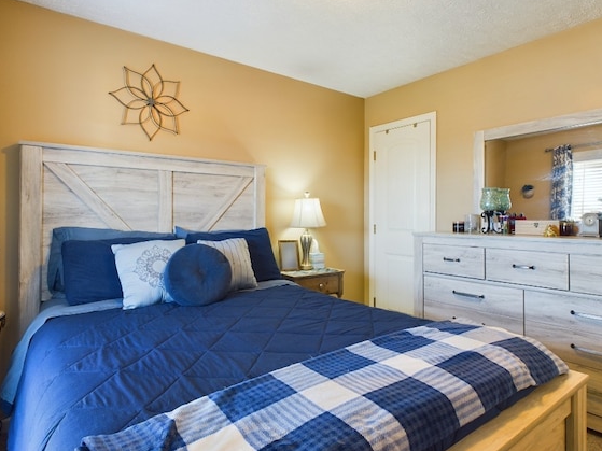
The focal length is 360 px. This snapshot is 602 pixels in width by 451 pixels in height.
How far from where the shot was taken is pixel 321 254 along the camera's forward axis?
3.35 meters

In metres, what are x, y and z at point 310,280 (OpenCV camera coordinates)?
(0.08, 0.46, 3.05)

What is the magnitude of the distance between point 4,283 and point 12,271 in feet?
0.25

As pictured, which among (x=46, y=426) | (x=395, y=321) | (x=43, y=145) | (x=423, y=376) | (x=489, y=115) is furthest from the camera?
(x=489, y=115)

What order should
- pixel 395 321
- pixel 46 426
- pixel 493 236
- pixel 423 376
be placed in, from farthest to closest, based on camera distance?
pixel 493 236
pixel 395 321
pixel 423 376
pixel 46 426

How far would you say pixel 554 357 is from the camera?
1379mm

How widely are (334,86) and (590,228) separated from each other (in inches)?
95.0

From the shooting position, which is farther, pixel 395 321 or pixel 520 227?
pixel 520 227

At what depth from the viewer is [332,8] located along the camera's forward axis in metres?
2.24

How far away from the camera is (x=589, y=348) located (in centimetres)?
210

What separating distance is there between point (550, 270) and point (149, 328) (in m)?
2.26

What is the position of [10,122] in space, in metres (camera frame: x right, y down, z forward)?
(-1.73, -0.62, 2.07)

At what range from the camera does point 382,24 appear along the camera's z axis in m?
2.45

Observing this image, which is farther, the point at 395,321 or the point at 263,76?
the point at 263,76

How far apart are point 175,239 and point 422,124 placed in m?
2.52

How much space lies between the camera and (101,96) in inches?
94.0

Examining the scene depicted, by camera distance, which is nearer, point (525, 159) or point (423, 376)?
point (423, 376)

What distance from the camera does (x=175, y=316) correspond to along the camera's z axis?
1707mm

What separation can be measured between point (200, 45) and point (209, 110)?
0.48 m

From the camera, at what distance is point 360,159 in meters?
4.00

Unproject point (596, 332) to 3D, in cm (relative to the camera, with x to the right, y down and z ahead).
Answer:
(162, 59, 207)

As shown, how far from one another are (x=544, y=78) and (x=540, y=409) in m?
2.49

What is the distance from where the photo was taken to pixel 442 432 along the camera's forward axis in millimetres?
922
